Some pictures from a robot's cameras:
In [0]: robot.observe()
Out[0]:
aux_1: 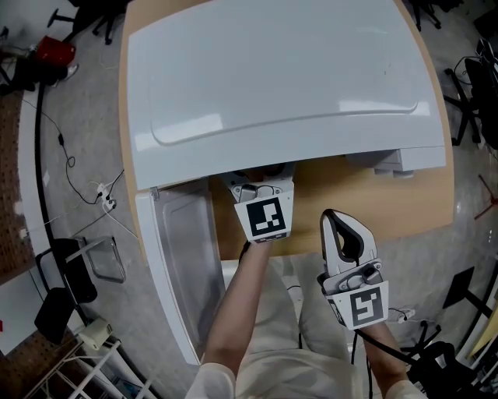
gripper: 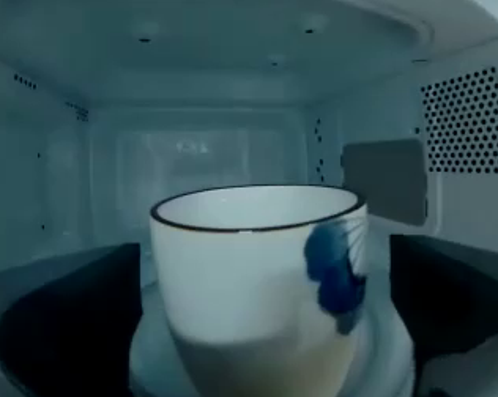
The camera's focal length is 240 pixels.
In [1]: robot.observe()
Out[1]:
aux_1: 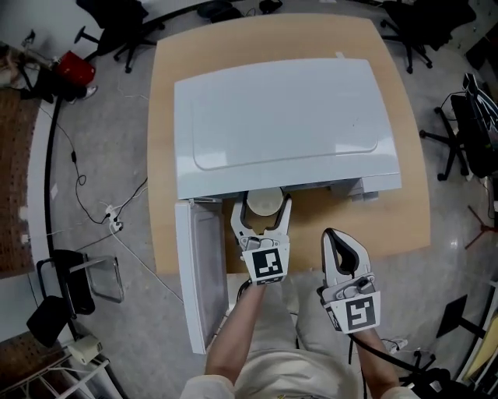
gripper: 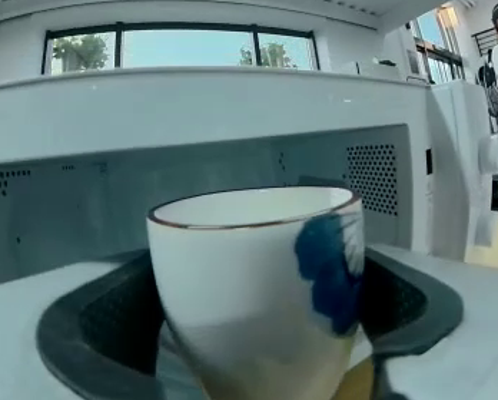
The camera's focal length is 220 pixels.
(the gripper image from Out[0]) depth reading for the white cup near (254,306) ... 78 mm
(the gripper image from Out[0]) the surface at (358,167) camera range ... 231 mm
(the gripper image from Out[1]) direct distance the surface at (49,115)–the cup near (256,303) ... 95 mm
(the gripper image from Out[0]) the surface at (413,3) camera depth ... 64 mm
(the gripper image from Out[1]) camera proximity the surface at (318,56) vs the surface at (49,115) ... the surface at (49,115)
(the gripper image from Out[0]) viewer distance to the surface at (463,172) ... 128 mm
